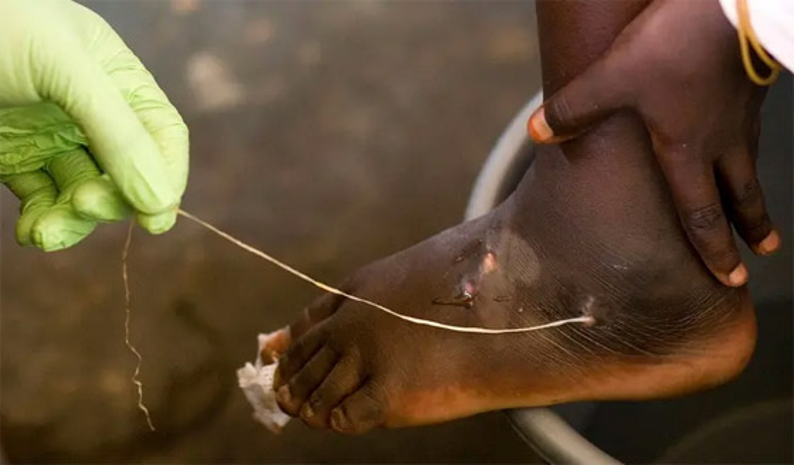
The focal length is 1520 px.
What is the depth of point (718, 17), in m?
0.496
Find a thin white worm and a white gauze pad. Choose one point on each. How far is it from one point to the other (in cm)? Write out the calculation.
Thin white worm: pixel (373, 304), depth ≈ 59.9 cm
White gauze pad: pixel (263, 390), depth ≈ 65.0 cm
Offset in the image plane ≈ 6.2 cm
Depth offset = 65.0 - 59.9 = 5.1 cm
Straight-line distance = √(offset in the image plane² + depth offset²) = √(6.2² + 5.1²) = 8.0 cm
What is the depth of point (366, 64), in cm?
83.8
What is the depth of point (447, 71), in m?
0.833
